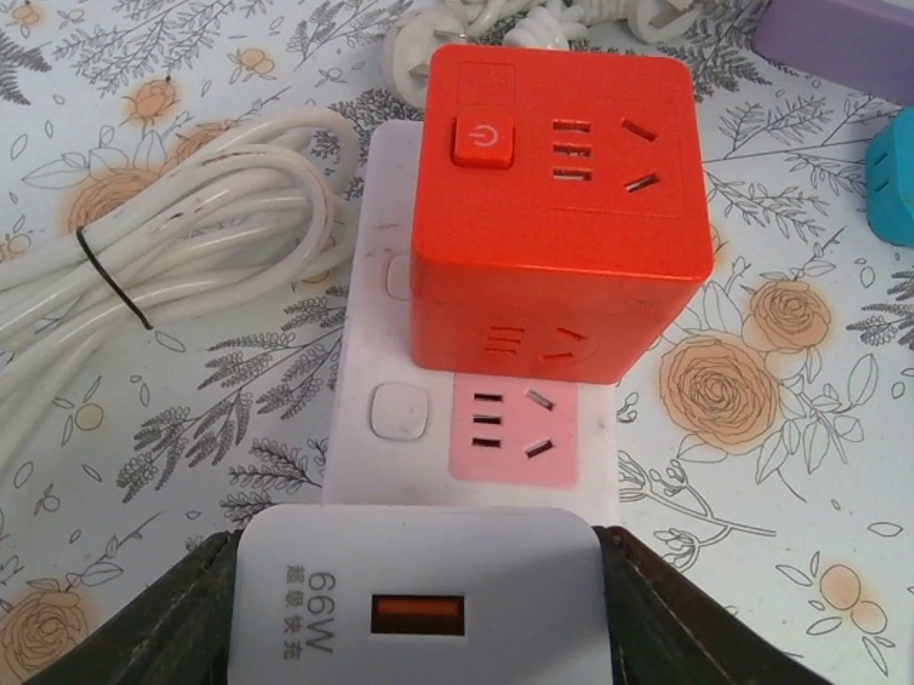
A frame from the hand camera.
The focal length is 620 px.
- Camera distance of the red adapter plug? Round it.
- 12 centimetres
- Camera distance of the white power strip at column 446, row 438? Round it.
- 17 centimetres
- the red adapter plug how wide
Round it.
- 6 centimetres
